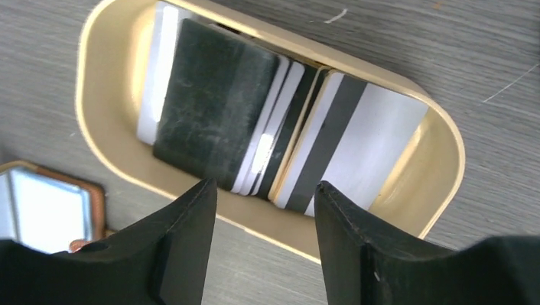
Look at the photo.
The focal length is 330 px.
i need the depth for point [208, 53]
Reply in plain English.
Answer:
The distance from the camera to point [208, 53] is 16.5 cm.
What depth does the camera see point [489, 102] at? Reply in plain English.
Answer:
Relative to the camera, point [489, 102] sits at a depth of 16.7 cm.
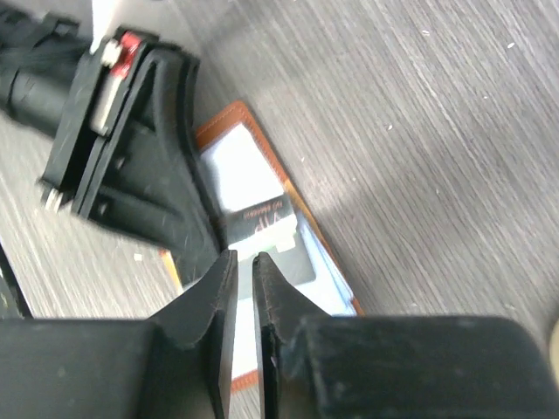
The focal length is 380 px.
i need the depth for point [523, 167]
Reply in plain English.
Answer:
The distance from the camera to point [523, 167] is 20.8 cm.
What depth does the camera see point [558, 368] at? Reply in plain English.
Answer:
Relative to the camera, point [558, 368] sits at a depth of 19.1 cm.
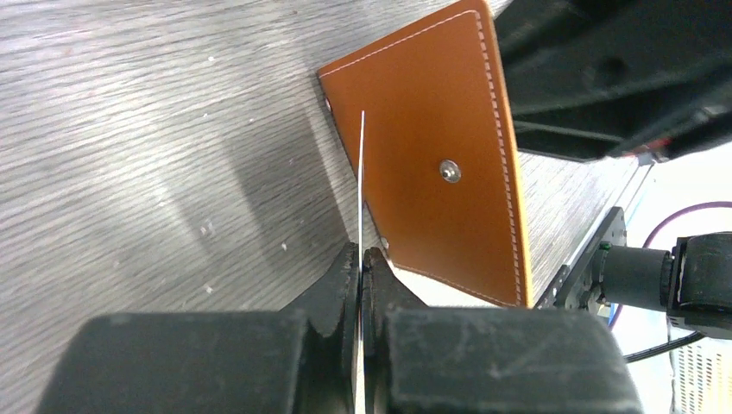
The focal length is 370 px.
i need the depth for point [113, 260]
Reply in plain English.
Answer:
The distance from the camera to point [113, 260] is 11.9 cm.
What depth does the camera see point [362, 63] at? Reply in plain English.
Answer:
Relative to the camera, point [362, 63] sits at a depth of 14.6 cm.
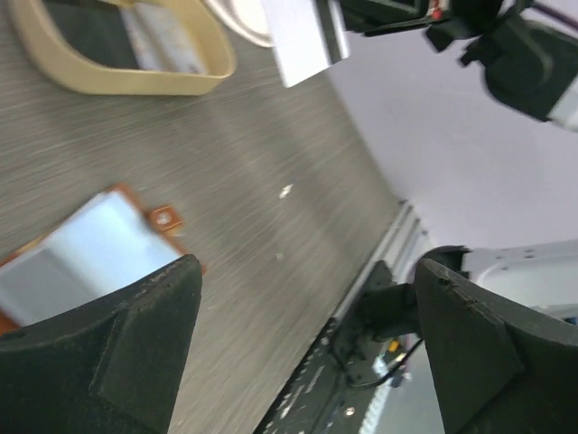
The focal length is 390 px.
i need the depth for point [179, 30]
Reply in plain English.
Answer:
The distance from the camera to point [179, 30] is 42.0 cm.
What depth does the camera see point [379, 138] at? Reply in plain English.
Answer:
Relative to the camera, point [379, 138] sits at a depth of 71.8 cm.
